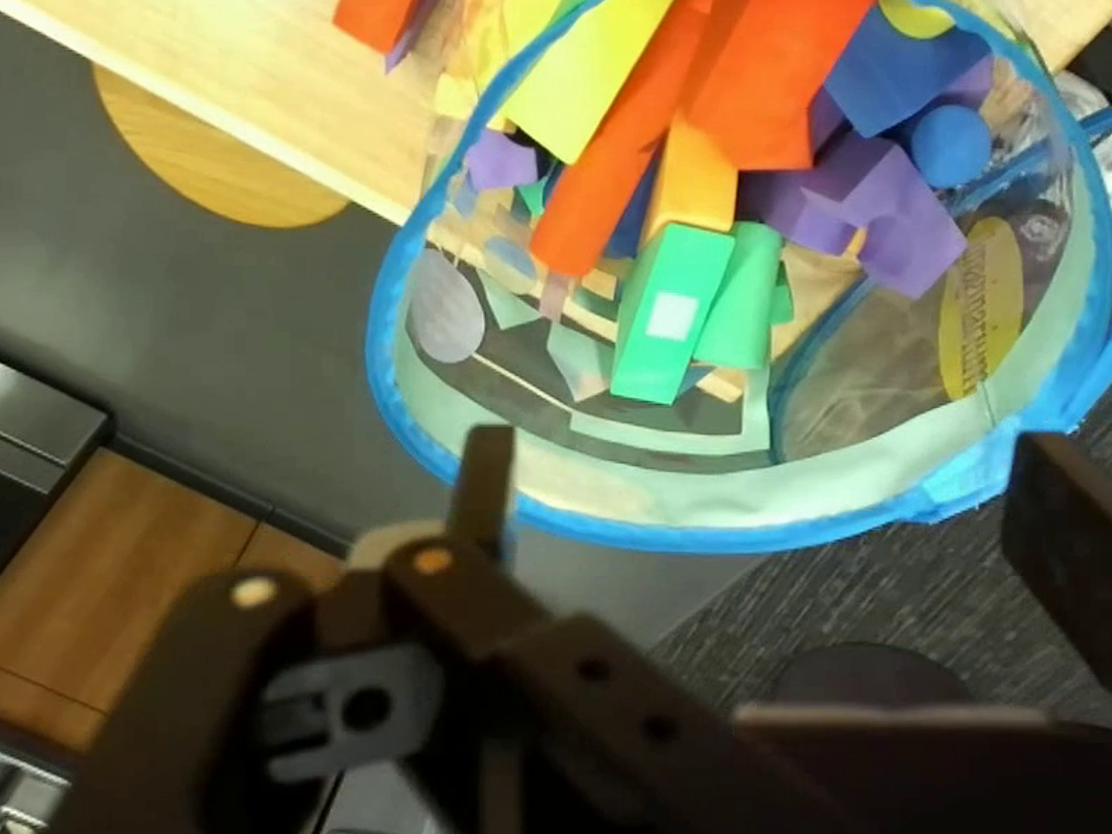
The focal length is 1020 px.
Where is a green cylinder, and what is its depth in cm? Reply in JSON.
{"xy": [740, 294], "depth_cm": 54.4}
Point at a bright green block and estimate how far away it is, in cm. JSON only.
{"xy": [672, 311], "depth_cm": 53.7}
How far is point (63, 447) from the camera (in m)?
2.50
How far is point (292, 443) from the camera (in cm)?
262.1
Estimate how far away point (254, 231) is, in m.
2.17
